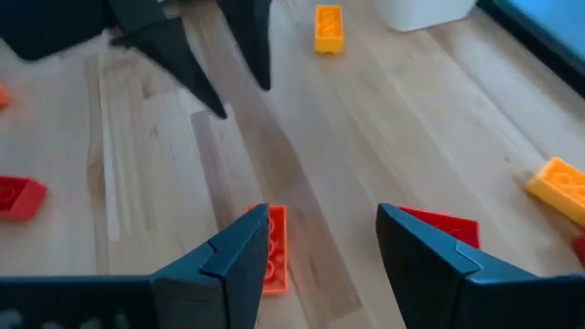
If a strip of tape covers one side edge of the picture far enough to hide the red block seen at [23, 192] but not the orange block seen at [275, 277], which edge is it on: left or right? left
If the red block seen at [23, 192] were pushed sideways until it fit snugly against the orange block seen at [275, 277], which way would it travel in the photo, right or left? right
